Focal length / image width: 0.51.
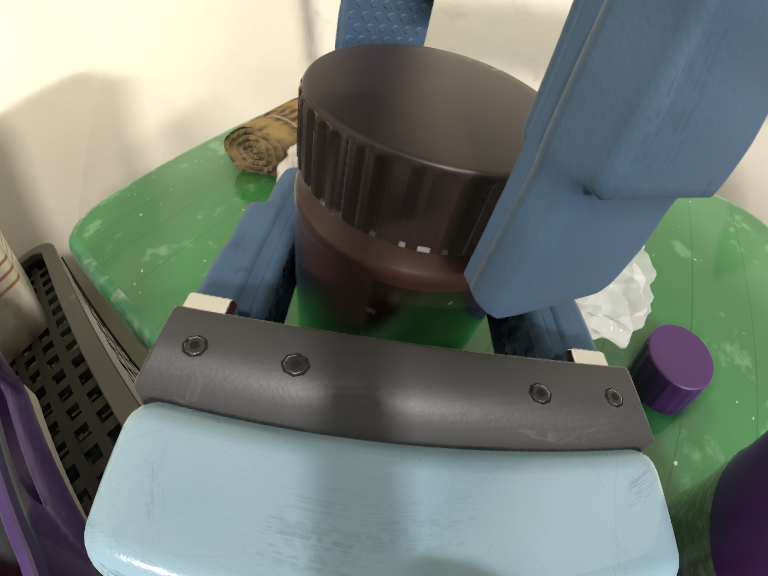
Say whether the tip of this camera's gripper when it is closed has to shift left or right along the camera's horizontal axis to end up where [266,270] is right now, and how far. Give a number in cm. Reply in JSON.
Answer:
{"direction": "left", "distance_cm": 3.6}

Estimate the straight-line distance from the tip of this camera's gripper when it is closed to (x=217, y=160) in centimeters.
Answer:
28.3

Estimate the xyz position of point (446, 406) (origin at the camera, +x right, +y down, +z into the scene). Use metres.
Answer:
(0.010, 0.019, 0.061)

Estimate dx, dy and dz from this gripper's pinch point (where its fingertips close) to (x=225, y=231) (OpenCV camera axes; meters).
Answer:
(-0.118, -0.012, 0.108)

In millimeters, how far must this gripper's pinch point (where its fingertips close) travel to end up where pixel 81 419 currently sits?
230

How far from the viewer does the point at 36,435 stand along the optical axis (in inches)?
5.61

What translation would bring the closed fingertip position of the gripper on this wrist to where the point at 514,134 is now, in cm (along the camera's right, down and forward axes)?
(2.1, -0.4, -7.5)

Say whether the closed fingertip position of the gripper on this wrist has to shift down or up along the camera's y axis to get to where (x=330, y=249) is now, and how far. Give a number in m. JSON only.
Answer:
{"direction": "down", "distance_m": 0.019}

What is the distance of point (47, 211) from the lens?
347mm

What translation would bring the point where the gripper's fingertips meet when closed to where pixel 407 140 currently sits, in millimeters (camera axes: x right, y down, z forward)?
(-3, 2, -85)

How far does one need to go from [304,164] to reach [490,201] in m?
0.04

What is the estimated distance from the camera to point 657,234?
0.24 metres

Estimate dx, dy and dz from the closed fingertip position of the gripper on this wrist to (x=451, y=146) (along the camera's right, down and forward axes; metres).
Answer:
(0.006, 0.002, -0.083)

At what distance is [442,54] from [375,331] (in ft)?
0.27

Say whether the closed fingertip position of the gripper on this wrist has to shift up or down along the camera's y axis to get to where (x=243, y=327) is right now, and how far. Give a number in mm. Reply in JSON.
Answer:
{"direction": "down", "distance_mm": 35}

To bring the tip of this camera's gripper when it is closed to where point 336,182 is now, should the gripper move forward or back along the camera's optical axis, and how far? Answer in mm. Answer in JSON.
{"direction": "back", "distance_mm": 74}

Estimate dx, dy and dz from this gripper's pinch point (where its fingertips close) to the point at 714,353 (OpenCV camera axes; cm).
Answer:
(17.7, 6.5, 1.2)

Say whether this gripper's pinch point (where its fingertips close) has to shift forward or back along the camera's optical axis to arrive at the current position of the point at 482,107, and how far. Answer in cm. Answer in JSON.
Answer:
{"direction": "back", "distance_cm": 7.0}

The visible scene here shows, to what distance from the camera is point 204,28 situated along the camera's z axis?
423 mm

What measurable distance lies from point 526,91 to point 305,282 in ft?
0.27
